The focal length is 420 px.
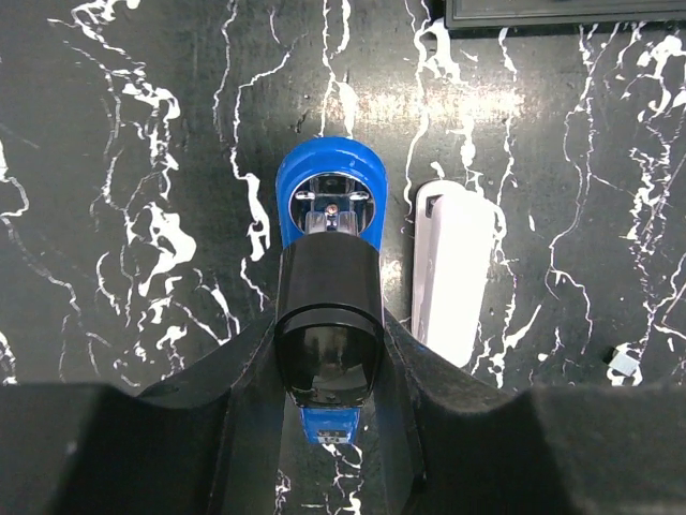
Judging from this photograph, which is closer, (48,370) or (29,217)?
(29,217)

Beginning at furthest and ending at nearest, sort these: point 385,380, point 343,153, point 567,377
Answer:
point 567,377 → point 343,153 → point 385,380

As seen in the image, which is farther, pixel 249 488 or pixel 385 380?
pixel 385 380

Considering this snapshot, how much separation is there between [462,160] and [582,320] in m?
0.139

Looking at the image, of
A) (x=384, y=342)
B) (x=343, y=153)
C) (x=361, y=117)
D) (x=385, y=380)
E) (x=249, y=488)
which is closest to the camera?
(x=249, y=488)

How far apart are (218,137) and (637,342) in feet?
1.006

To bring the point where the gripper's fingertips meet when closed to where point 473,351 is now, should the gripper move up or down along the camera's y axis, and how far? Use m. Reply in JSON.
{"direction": "down", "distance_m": 0.043}

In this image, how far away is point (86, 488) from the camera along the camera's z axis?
30 millimetres

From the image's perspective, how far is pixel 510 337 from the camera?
28.1 cm

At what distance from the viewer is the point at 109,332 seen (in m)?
0.268

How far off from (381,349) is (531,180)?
0.655ft

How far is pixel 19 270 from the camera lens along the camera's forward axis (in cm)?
25.4

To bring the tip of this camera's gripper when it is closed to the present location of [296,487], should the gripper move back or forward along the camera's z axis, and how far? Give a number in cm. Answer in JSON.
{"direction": "back", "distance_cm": 5.8}

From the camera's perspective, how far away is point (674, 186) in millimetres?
256

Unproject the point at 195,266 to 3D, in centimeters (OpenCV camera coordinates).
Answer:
(-8.6, 0.3, 25.8)

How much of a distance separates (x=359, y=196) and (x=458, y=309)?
115 mm

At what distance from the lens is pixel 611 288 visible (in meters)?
0.274

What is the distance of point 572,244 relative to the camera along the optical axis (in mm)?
264

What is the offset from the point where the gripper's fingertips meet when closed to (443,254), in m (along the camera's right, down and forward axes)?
(0.056, -0.021, 0.062)

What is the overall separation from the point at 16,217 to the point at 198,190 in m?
0.110

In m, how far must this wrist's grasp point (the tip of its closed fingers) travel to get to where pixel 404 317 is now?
0.134

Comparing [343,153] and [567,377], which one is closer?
[343,153]

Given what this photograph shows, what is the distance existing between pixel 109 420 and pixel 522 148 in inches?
10.26

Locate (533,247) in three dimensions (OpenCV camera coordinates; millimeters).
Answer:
(125, -9, 264)

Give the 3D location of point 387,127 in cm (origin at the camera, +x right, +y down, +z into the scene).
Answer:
(3.0, -7.6, 24.0)

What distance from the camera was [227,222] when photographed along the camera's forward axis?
0.825ft

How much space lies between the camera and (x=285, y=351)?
0.097 m
